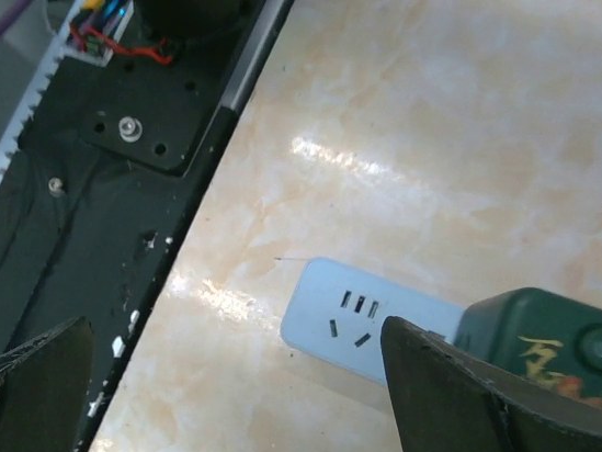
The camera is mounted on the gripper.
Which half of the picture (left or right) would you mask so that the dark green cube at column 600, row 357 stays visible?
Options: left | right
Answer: left
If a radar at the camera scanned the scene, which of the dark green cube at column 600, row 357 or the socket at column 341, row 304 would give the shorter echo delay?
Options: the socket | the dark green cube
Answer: the dark green cube
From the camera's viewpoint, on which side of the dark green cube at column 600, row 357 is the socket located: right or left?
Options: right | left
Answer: left
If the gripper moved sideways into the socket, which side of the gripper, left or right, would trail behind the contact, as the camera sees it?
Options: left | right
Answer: left
